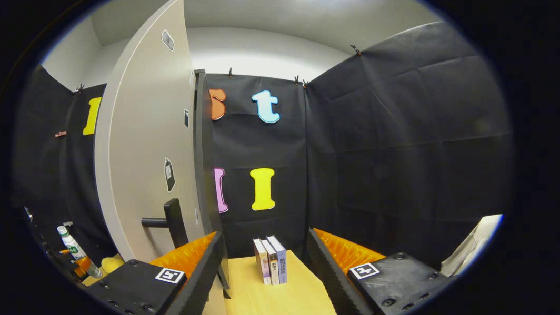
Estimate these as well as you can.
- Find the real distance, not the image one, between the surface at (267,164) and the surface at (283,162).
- 0.111 m
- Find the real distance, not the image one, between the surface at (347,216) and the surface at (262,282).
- 0.570 m
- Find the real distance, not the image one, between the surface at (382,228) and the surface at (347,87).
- 0.839 m
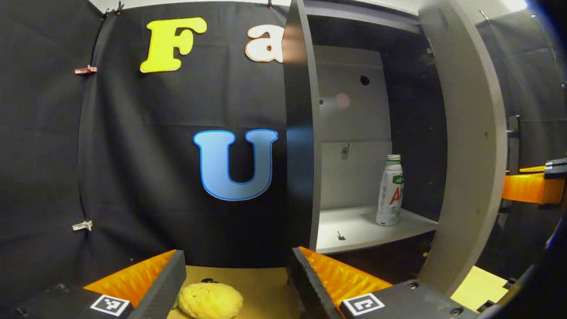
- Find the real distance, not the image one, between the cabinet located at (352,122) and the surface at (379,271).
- 0.555 m
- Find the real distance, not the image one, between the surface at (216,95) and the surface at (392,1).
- 1.479 m
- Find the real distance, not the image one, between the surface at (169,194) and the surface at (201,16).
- 0.903 m
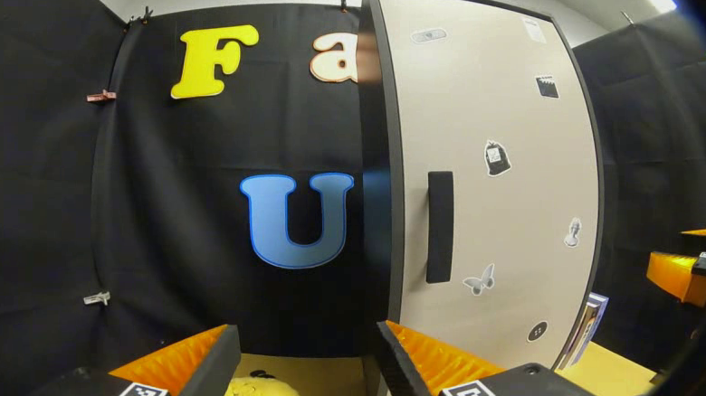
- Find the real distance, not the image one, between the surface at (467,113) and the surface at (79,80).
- 1.000 m
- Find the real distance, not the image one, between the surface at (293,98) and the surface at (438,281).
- 0.725 m
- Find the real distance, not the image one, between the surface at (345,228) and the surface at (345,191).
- 0.120 m
